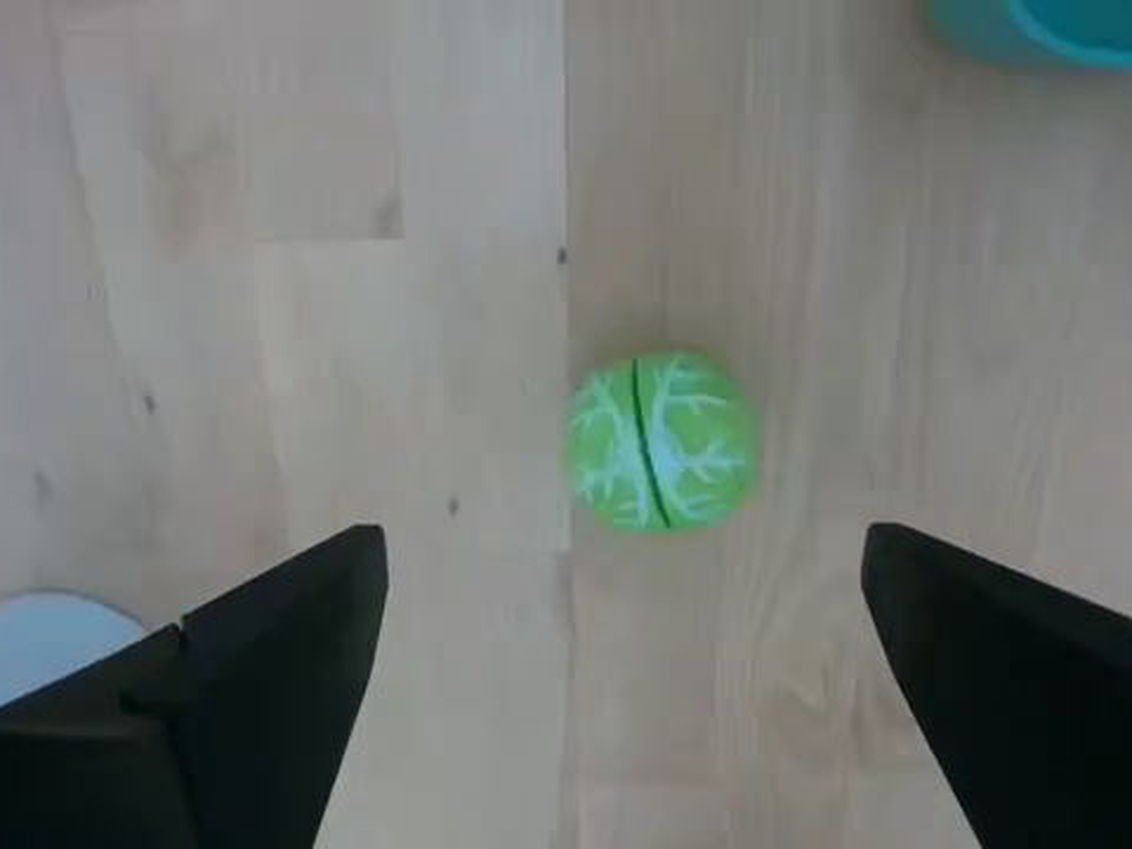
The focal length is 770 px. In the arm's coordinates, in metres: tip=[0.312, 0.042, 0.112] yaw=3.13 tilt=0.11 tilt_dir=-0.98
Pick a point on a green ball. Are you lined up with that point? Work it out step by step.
Green ball: pixel (659, 416)
Where the gripper would land: (626, 424)
Error right in the image: about 0.008 m
Error up in the image: about 0.002 m
Image right, in the arm's axes = (cos(yaw), sin(yaw)) = (cos(3.13), sin(3.13)) = (-1.000, 0.012)
Image up, in the arm's axes = (-sin(yaw), cos(yaw)) = (-0.012, -1.000)
Move = error right * image right + error up * image up = 0.008 * (-1.000, 0.012) + 0.002 * (-0.012, -1.000) = (-0.008, -0.002) m
New position = tip + move = (0.312, 0.042) + (-0.008, -0.002) = (0.304, 0.040) m
Length of the move = sqrt((-0.008)^2 + (-0.002)^2) = 0.008 m
Lined up (within 0.02 m)? 0.008 < 0.02, so yes
